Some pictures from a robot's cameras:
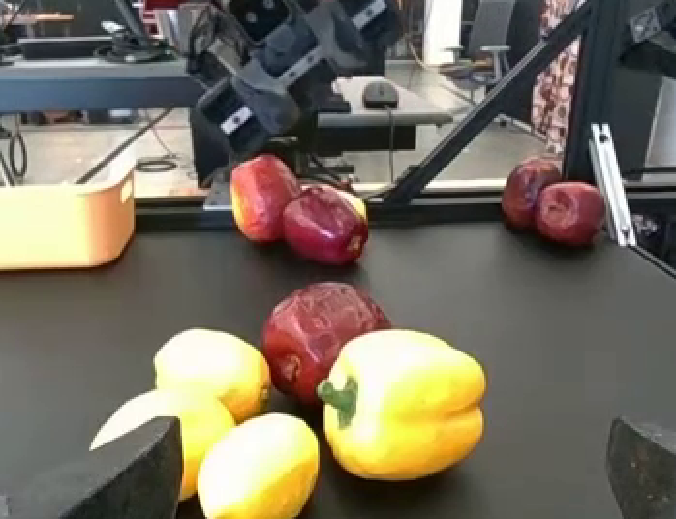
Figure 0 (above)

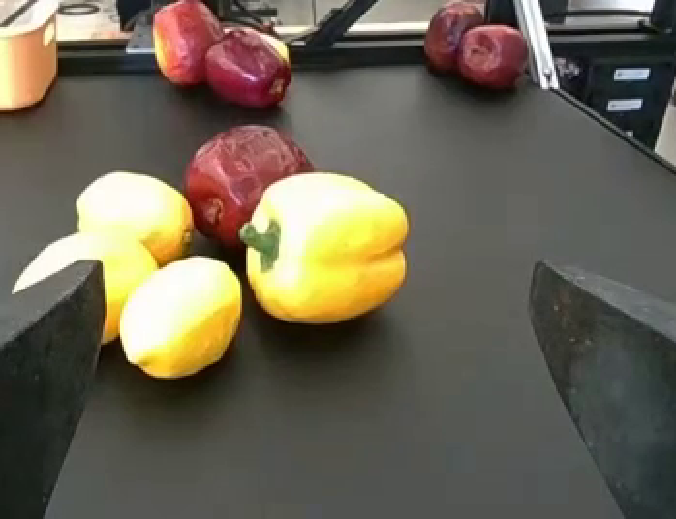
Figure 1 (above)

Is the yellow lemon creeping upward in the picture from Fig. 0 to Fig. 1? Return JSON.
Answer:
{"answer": "yes"}
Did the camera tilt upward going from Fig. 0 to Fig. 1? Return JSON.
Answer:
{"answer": "no"}
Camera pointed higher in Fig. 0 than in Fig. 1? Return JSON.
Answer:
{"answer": "yes"}
